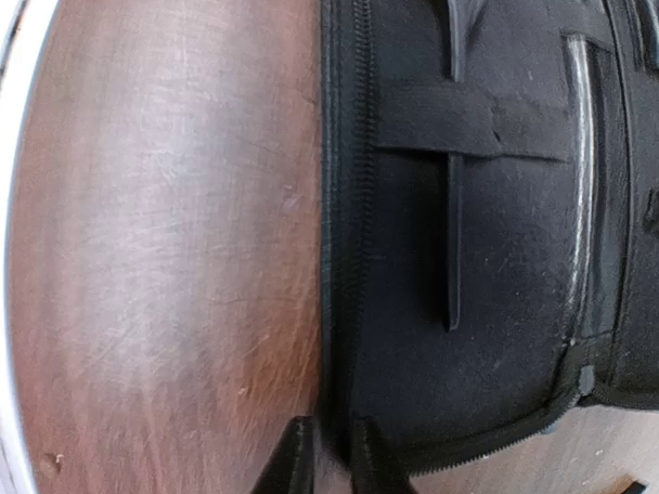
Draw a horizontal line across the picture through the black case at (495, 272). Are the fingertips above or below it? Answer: In the picture, the fingertips are below the black case at (495, 272).
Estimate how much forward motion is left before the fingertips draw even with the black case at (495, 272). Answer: Something like 3.2 centimetres.
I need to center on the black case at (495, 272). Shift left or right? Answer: Right, that's it.
